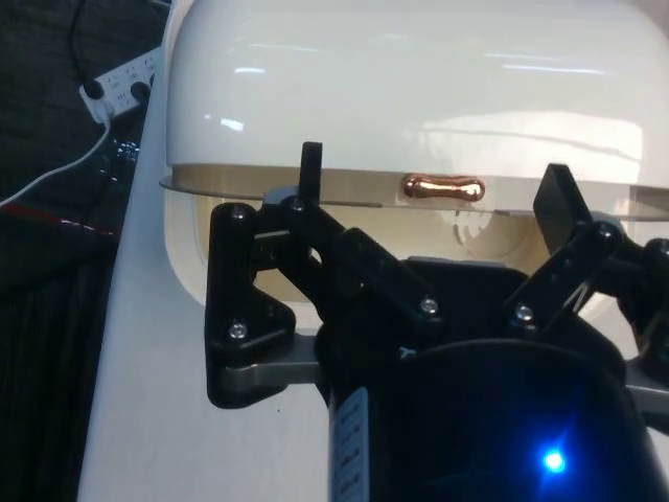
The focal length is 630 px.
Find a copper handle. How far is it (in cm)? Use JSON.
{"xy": [467, 188], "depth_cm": 33.5}
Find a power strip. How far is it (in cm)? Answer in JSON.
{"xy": [117, 83], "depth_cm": 135.8}
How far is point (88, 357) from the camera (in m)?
1.29
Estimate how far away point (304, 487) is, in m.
0.65
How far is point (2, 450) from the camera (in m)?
1.31
